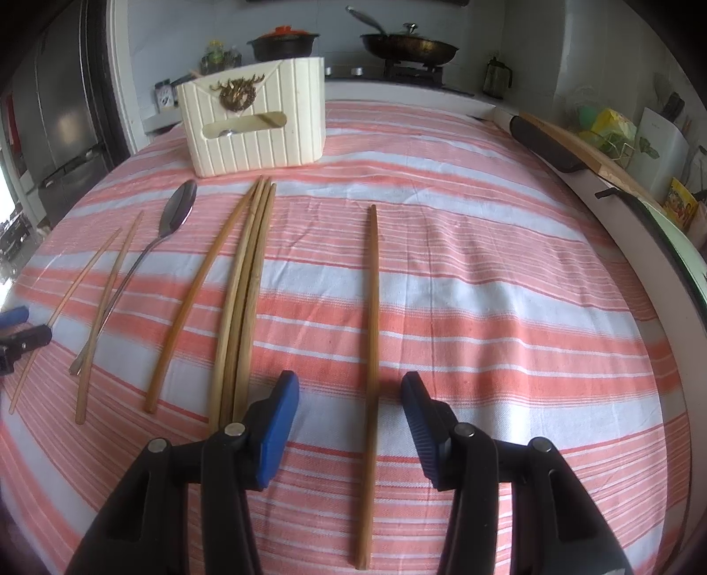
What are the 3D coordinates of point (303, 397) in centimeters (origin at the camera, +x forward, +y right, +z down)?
(11.8, -2.1, 4.2)

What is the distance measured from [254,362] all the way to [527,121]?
602mm

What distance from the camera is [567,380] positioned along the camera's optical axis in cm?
11.7

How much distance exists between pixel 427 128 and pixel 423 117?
94 mm

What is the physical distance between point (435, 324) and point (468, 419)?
54 mm

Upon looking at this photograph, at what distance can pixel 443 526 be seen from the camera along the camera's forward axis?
0.260 ft

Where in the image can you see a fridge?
[58, 115]

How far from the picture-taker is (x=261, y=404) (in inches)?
3.52

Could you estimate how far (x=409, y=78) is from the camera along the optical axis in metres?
0.591

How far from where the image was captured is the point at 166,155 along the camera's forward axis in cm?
34.0

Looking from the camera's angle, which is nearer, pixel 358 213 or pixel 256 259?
pixel 256 259

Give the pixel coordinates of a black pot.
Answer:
[283,42]

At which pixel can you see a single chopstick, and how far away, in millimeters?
[374,309], 149 millimeters

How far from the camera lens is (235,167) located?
25.7 cm

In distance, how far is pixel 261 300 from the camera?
152 mm

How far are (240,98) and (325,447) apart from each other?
0.965 feet

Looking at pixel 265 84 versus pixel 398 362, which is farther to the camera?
pixel 265 84

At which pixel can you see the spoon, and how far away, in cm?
(176, 212), 19.3 cm

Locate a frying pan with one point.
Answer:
[408, 46]

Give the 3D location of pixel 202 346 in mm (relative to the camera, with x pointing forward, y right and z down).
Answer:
(132, -80, 22)

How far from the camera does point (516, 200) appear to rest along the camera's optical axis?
23.6cm

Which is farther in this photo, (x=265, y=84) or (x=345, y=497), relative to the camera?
(x=265, y=84)
